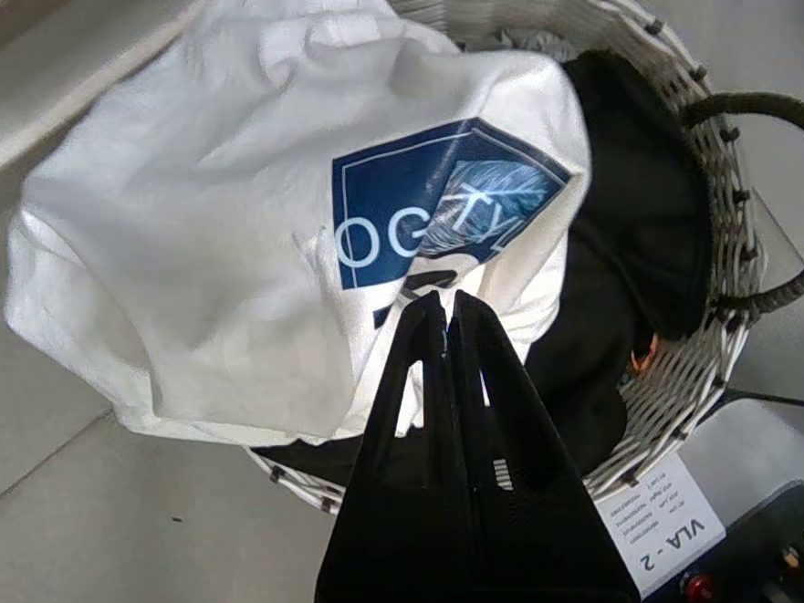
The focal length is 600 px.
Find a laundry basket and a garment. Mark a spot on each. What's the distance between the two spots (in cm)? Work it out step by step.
Laundry basket: pixel (673, 393), depth ≈ 40.4 cm
Garment: pixel (329, 167), depth ≈ 22.8 cm
Gap in the image plane ≈ 23.9 cm
Depth gap = 40.4 - 22.8 = 17.6 cm
Straight-line distance = √(gap in the image plane² + depth gap²) = √(23.9² + 17.6²) = 29.7 cm
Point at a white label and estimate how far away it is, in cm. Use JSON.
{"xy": [662, 521], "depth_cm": 48.4}
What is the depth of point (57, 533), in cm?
65.9
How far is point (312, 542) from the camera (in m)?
0.696
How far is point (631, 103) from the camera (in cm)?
38.3
